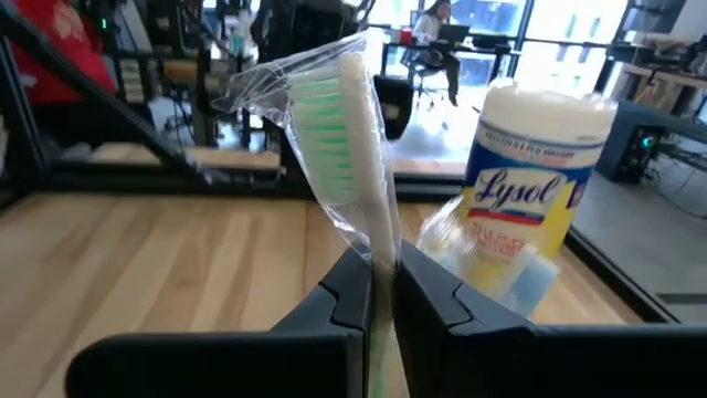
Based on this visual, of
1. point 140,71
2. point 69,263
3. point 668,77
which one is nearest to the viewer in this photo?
point 69,263

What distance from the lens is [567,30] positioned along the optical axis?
399.8 centimetres

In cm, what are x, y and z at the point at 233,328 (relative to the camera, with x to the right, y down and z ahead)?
(-10.4, 11.7, 31.5)

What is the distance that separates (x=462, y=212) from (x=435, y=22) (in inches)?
140.79

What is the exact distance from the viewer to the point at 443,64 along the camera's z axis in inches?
145.25

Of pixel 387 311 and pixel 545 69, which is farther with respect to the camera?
pixel 545 69

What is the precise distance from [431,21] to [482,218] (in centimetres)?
357.5

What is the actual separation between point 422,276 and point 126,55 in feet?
5.700

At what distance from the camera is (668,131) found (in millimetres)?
2576

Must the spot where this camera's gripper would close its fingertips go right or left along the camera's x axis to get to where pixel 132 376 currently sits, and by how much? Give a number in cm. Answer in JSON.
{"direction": "left", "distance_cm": 3.2}

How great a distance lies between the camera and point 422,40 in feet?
11.264

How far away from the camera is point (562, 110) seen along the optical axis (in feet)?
0.903

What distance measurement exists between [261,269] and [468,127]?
3.600 m

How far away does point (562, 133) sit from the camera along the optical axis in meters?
0.275

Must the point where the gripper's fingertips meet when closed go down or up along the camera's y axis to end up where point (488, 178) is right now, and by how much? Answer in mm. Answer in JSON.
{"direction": "up", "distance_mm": 34}

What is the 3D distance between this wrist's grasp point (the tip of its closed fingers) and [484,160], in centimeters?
23.6

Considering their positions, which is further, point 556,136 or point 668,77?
point 668,77

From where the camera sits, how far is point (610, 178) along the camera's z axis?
275.8 cm

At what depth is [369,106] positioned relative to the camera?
0.093 m

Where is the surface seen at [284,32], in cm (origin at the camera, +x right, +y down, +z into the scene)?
(-6.3, -15.4, 33.8)

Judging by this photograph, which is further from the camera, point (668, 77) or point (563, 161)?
point (668, 77)

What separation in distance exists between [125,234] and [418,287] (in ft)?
1.459

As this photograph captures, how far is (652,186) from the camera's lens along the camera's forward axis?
9.061ft

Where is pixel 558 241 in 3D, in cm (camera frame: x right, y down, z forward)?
(19.1, 4.2, 33.0)

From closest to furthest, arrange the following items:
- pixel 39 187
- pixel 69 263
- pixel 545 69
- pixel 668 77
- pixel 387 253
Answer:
pixel 387 253
pixel 69 263
pixel 39 187
pixel 668 77
pixel 545 69

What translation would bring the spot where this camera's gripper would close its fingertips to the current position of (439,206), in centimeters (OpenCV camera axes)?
(12.1, -0.3, 43.2)

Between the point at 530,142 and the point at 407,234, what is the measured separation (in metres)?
0.216
